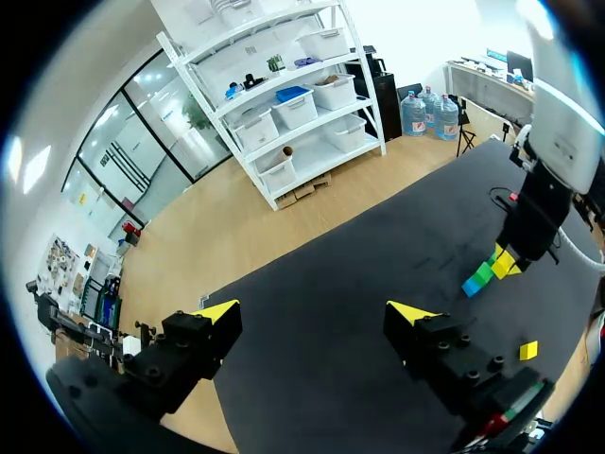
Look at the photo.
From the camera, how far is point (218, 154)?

2.717 m or so.

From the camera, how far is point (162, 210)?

2.789 m or so.

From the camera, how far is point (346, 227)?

0.464 m or so.

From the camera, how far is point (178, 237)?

2.059 m or so.

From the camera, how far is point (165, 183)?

2.566 m or so.

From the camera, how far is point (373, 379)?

0.261 m or so.

